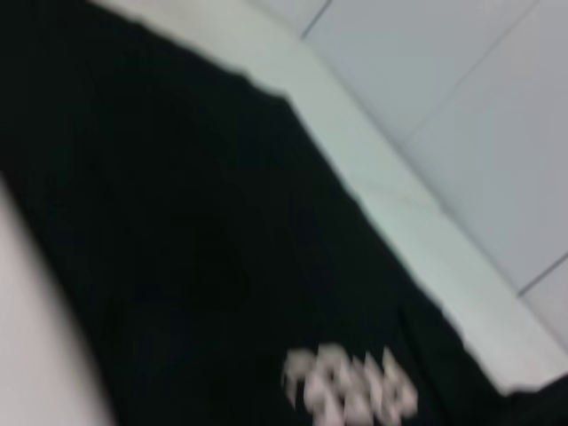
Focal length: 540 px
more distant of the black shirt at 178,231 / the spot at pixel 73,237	The black shirt at 178,231
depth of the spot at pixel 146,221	0.391 m
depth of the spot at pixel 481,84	1.070 m
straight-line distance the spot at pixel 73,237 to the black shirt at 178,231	0.090 m
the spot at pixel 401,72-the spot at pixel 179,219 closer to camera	The spot at pixel 179,219
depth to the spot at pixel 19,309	0.278 m
